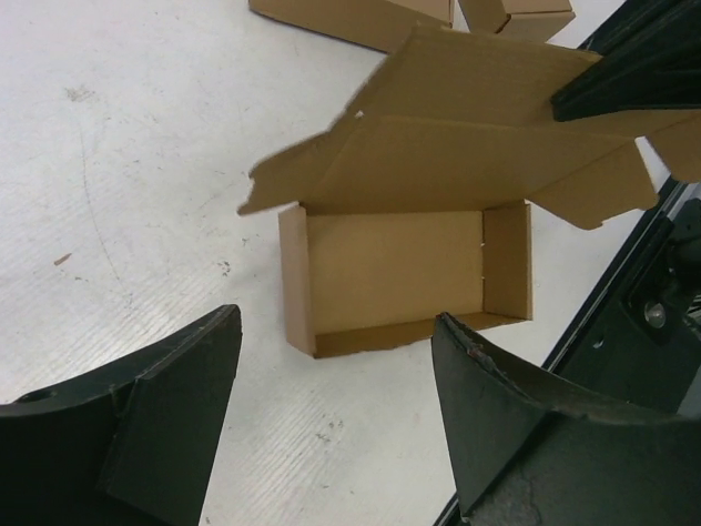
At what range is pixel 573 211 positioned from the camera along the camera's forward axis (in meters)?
0.310

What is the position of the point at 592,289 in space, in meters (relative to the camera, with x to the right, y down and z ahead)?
(0.255, 0.027, 0.456)

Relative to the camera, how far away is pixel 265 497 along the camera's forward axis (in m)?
0.312

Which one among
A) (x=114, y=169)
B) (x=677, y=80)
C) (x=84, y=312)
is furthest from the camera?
(x=114, y=169)

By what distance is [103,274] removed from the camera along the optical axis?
1.016 feet

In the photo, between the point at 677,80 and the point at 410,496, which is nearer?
the point at 677,80

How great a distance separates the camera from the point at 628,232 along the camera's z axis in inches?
19.31

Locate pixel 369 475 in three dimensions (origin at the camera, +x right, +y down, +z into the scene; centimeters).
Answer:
(1.5, 16.7, 34.0)

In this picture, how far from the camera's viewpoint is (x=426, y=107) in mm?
182

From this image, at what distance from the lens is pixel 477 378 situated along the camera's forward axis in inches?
3.71

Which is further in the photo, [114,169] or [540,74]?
[114,169]

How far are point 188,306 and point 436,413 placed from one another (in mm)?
221

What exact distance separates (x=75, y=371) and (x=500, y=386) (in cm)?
30.4

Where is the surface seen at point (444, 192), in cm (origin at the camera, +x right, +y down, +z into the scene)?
(6.4, -4.8, 30.0)

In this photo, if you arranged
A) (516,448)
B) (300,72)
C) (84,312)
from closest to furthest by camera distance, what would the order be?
(516,448)
(84,312)
(300,72)

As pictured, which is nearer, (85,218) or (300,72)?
(85,218)

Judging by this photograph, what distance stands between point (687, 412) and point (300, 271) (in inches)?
18.34

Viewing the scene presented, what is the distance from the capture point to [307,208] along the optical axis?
0.293 meters

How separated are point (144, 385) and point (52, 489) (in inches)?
0.96

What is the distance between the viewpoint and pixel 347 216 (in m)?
0.325

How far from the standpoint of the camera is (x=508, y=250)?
35.1 centimetres

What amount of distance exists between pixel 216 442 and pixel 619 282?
47.8cm

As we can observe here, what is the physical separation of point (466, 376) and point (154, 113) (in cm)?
33.7
